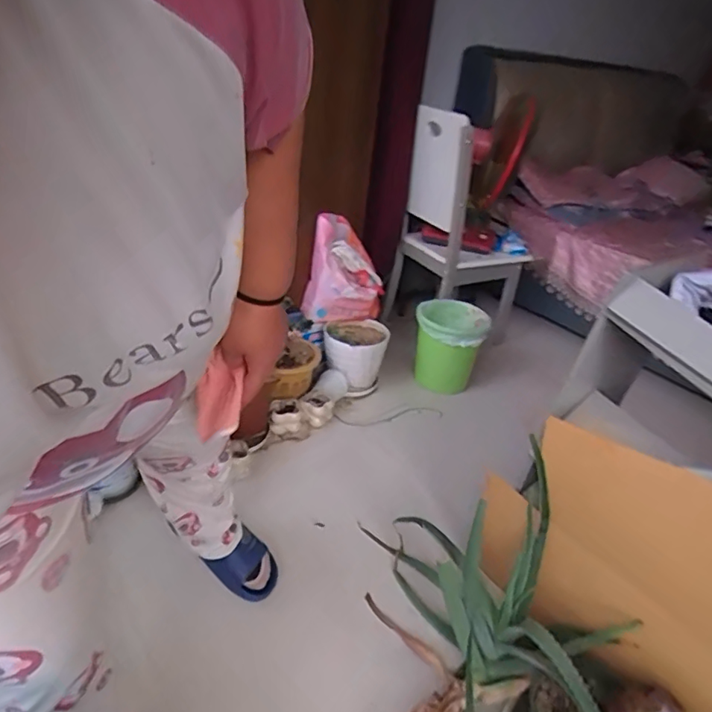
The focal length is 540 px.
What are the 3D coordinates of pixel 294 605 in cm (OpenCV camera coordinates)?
(-13.5, 55.1, 118.4)

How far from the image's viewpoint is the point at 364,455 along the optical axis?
1594mm

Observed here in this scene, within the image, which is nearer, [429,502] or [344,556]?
[344,556]

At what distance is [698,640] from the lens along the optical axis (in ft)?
2.805

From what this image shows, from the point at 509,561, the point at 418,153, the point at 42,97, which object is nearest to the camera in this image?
the point at 42,97

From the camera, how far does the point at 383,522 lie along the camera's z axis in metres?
1.353

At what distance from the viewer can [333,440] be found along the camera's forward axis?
5.478 feet

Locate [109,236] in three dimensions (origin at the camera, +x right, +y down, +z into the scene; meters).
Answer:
(-0.115, -0.056, 0.250)

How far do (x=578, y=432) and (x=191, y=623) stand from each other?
2.832ft

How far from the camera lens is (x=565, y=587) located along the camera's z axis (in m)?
1.037

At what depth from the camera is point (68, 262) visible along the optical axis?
239mm

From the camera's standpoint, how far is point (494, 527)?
1.197 metres

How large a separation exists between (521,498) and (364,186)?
1.511 meters

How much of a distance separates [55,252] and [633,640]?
1094mm

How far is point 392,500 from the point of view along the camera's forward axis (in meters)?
1.437

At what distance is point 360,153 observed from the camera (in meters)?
2.098

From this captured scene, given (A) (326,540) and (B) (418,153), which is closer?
(A) (326,540)

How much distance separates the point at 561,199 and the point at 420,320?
1077mm

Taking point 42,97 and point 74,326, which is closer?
point 42,97

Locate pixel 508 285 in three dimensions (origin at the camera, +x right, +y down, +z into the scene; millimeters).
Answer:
(682, -318, 2398)

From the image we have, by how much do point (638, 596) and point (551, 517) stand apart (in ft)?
0.608

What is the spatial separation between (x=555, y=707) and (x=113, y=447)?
0.912 metres

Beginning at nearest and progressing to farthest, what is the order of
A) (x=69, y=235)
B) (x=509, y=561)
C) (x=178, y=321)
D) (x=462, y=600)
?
(x=69, y=235) < (x=178, y=321) < (x=462, y=600) < (x=509, y=561)
